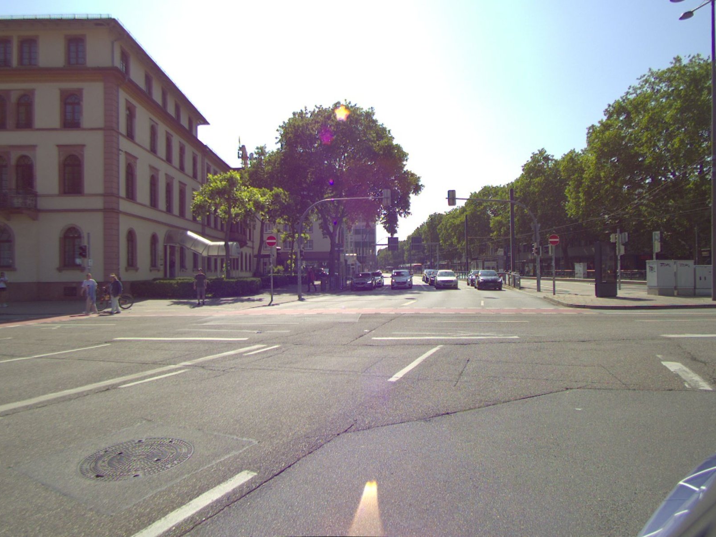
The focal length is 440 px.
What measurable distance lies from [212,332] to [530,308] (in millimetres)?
11808

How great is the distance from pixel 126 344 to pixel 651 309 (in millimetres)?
17281

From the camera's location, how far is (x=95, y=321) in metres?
14.6

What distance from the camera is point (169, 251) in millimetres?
34530

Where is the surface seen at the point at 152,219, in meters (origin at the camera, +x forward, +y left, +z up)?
(30.53, 14.45, 3.27)

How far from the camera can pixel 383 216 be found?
172ft

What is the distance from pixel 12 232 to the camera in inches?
978

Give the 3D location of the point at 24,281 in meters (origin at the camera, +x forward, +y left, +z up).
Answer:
(24.89, 19.37, -0.75)

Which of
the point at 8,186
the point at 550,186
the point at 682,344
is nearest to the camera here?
the point at 682,344

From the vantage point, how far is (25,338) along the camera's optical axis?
10.4 metres

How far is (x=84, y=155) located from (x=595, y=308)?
27.4 m

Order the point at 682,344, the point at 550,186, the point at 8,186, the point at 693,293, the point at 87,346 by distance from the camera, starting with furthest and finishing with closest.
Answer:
1. the point at 550,186
2. the point at 8,186
3. the point at 693,293
4. the point at 87,346
5. the point at 682,344

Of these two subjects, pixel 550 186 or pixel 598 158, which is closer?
pixel 598 158

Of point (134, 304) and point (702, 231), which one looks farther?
point (702, 231)

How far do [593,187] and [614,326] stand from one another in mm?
51648

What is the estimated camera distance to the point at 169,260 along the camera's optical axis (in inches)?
1361

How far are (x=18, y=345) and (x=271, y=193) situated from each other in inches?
1122

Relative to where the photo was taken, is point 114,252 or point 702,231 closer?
point 114,252

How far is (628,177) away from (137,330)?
163 ft

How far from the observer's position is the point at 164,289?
26.0m

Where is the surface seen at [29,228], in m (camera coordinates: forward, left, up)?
(24.91, 19.12, 2.25)

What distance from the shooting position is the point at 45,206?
25.1m

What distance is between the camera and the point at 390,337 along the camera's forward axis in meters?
9.79
